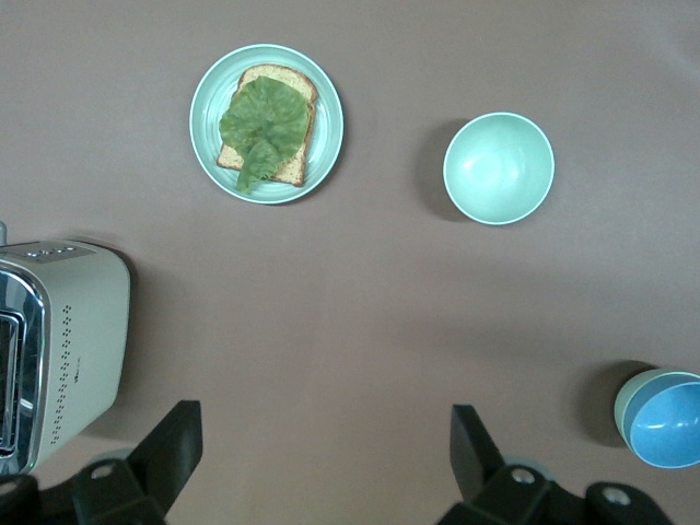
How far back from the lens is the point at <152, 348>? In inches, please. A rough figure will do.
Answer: Looks like 24 inches.
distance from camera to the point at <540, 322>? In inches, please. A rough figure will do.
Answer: 23 inches, roughly.
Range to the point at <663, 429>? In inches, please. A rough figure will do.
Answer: It's about 23 inches away.
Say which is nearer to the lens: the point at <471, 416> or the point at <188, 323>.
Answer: The point at <471, 416> is the nearer one.
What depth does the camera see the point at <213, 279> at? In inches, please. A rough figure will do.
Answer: Looks like 24 inches.
